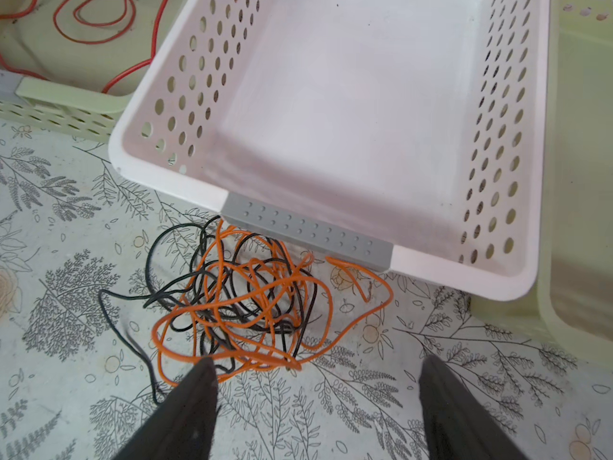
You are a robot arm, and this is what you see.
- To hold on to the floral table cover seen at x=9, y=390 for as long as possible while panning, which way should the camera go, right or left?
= left
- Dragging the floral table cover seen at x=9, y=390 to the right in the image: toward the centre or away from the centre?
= toward the centre
